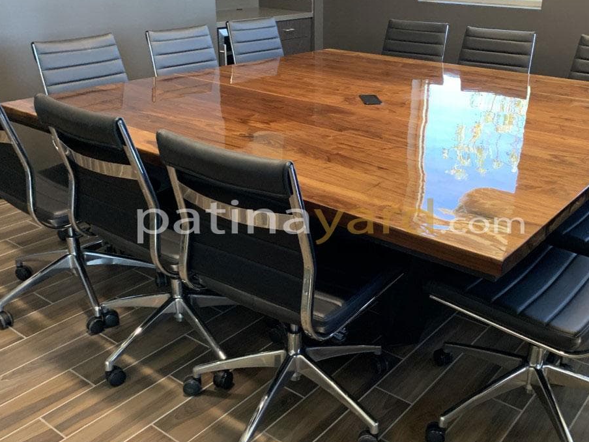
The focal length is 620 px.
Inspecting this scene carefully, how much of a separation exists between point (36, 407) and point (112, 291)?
0.77 metres

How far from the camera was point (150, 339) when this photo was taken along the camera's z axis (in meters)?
2.47

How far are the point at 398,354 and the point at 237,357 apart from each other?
0.62 m

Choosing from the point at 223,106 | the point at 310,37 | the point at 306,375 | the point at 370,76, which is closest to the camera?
the point at 306,375

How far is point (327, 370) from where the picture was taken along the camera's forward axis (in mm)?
2262

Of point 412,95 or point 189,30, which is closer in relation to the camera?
point 412,95

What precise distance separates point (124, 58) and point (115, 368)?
2762 mm

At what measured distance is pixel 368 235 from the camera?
162 cm

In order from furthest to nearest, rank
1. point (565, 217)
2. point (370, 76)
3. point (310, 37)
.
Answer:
point (310, 37), point (370, 76), point (565, 217)

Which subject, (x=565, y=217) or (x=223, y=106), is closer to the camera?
(x=565, y=217)

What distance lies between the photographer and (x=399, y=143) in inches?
85.1

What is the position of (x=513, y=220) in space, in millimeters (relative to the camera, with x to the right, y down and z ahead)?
(558, -1, 1557)

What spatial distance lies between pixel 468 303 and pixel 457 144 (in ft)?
2.14

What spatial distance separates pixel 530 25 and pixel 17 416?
416 centimetres

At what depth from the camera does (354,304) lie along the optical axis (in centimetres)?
174

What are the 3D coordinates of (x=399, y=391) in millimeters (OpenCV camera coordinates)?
(365, 591, 2136)

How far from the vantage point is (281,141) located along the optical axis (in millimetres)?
2176

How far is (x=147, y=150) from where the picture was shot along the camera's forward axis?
6.89 ft

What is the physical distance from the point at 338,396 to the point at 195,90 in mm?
1670

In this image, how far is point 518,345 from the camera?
2398 millimetres

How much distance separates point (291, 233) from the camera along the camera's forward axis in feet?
5.16

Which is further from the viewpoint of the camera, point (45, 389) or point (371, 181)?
point (45, 389)

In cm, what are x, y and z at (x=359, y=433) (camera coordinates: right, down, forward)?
(21, 67, 194)
